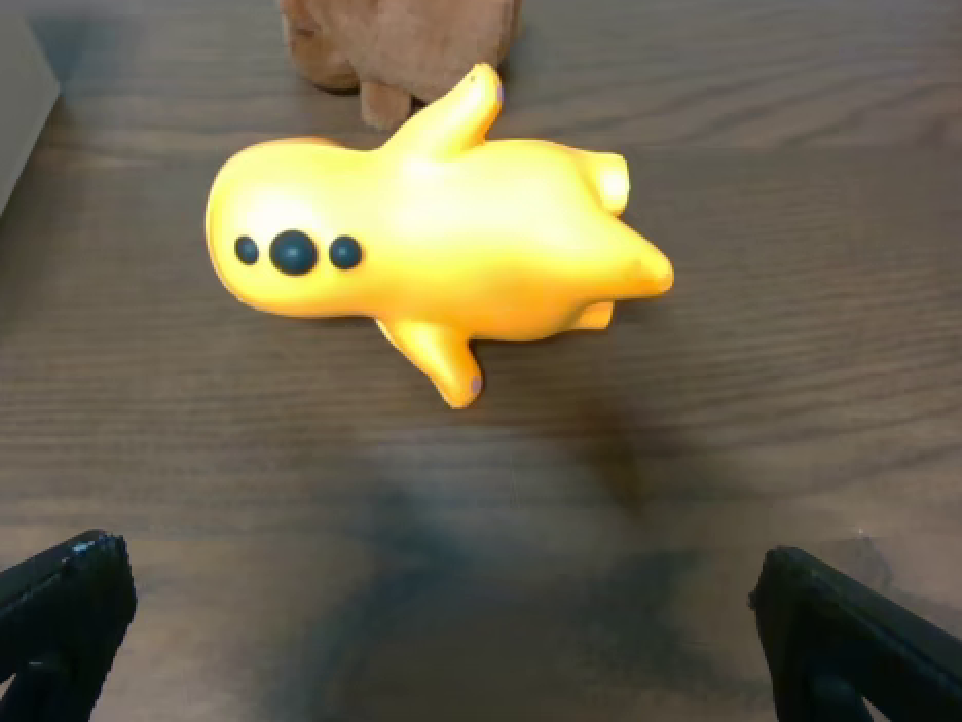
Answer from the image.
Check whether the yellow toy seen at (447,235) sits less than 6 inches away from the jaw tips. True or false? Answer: true
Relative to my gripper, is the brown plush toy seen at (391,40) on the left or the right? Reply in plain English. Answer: Left, as far as I can tell.
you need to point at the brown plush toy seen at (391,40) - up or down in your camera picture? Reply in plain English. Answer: Needs to go up.
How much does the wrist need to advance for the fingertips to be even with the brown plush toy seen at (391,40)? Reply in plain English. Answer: Approx. 8.9 inches.
